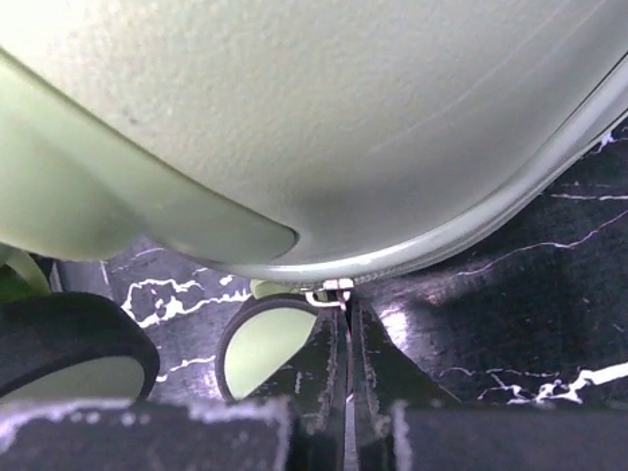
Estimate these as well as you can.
<question>Pick the nearer of the surface at (568, 252) and the surface at (44, 122).
a) the surface at (44, 122)
b) the surface at (568, 252)</question>
<answer>a</answer>
<question>What's the range from the camera to the surface at (53, 168)?
a) 0.191 metres
b) 0.081 metres
c) 0.125 metres</question>
<answer>b</answer>
<question>From where this photo was taken, how far away is the surface at (384, 387)?
a) 0.042 metres
b) 0.084 metres
c) 0.167 metres</question>
<answer>b</answer>
<question>From the camera's viewpoint, is the surface at (66, 112) closer in than the surface at (222, 295)?
a) Yes
b) No</question>
<answer>a</answer>
<question>How far is the surface at (185, 321) from where the picture was taken?
a) 0.094 metres
b) 0.055 metres
c) 0.160 metres
d) 0.273 metres</question>
<answer>d</answer>
